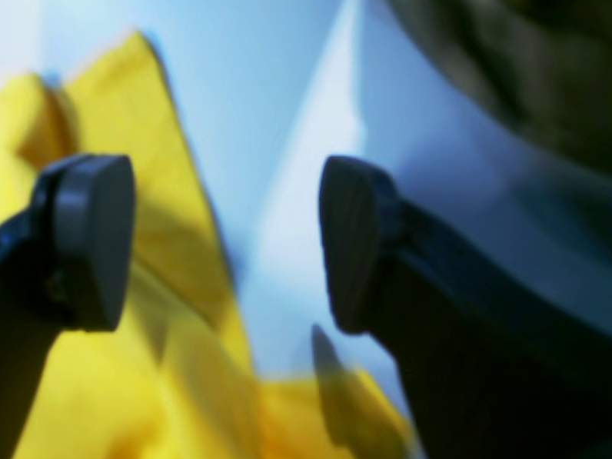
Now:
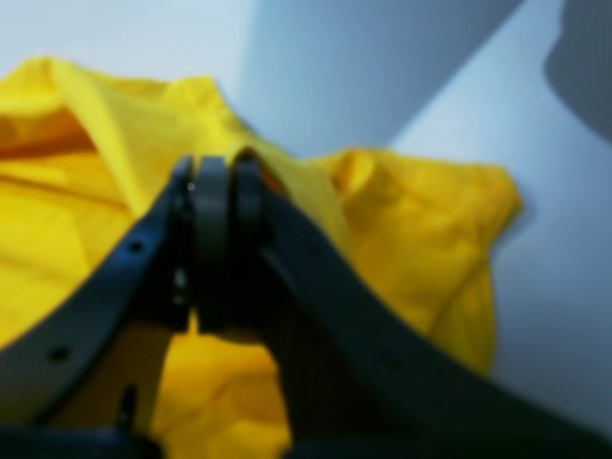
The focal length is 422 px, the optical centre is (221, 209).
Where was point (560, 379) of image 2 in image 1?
out of view
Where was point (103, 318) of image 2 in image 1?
on the gripper
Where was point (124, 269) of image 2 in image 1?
on the gripper
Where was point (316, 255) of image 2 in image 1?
on the gripper
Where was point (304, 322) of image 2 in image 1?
on the gripper
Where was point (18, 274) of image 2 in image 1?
out of view
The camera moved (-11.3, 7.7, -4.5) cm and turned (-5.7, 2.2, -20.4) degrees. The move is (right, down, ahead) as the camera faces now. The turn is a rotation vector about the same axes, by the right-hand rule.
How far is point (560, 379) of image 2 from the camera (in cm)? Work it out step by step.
Same point in image 1: out of view, so can't triangulate
Depth by eye ≈ 18.7 cm
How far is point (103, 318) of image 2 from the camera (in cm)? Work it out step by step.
Same point in image 1: it moves with the camera, so can't triangulate
Depth by eye ≈ 6.6 cm
